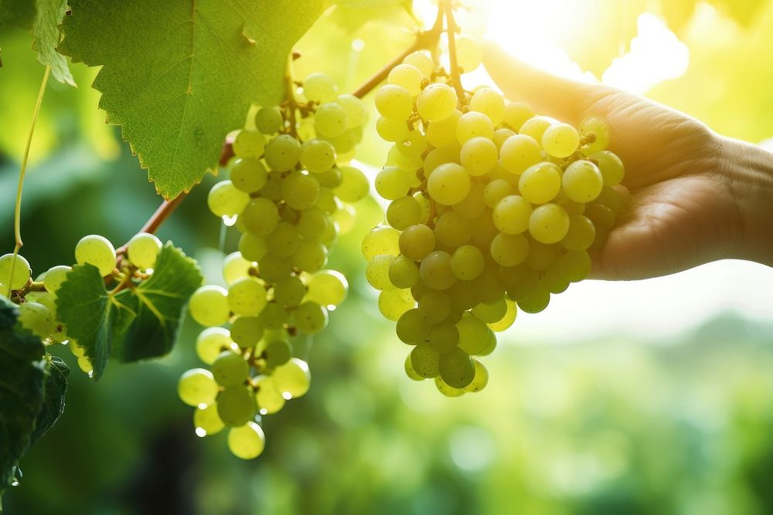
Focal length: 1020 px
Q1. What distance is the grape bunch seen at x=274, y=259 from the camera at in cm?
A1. 48.0

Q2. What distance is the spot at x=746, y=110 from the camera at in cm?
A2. 65.9

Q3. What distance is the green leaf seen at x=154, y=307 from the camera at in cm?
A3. 44.9

